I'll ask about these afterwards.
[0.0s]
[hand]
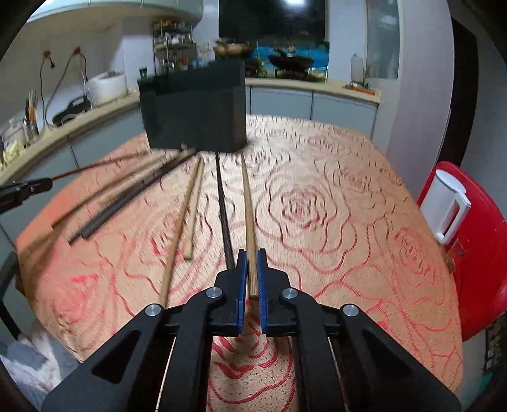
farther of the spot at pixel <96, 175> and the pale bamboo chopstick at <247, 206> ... The spot at pixel <96, 175>.
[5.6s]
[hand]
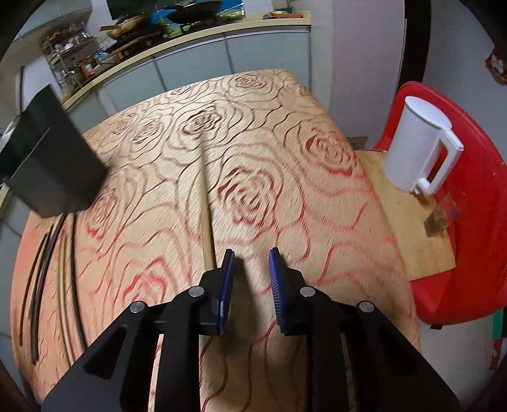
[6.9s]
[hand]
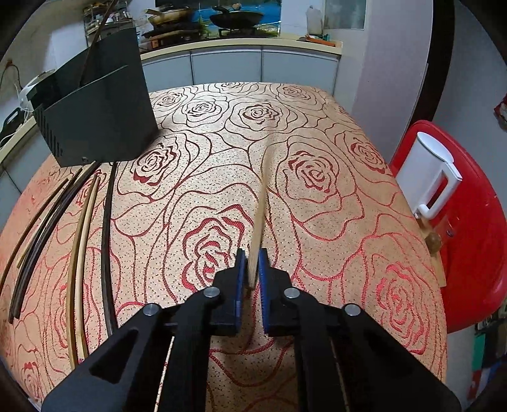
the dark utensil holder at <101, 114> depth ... 0.15 m.
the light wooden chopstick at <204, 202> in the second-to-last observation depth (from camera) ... 0.16 m.
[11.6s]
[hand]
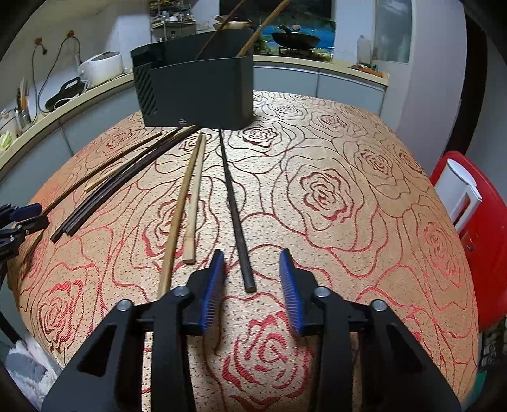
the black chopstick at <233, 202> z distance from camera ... 0.17 m.
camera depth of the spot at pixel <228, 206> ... 0.17 m.
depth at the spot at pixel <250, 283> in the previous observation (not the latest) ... 0.12 m.
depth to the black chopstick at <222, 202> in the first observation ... 0.22 m.
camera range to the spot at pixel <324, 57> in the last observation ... 1.10 m.
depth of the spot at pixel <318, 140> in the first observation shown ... 0.40 m.
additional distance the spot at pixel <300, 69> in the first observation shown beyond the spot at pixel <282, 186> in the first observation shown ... 0.79 m.
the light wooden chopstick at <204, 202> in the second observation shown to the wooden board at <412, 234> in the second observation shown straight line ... 0.47 m.
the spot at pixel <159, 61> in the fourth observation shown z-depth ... 0.24 m.
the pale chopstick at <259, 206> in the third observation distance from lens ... 0.16 m.
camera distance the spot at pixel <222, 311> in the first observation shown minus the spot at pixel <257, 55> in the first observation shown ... -1.21 m.
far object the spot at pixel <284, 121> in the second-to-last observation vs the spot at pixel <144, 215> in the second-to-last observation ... The spot at pixel <284, 121> in the second-to-last observation.
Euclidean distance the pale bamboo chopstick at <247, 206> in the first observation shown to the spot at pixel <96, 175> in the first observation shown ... 0.33 m.
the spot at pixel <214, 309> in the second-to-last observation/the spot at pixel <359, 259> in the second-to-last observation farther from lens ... The spot at pixel <359, 259> in the second-to-last observation.
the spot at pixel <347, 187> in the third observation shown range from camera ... 0.18 m.
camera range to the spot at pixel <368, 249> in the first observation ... 0.17 m.
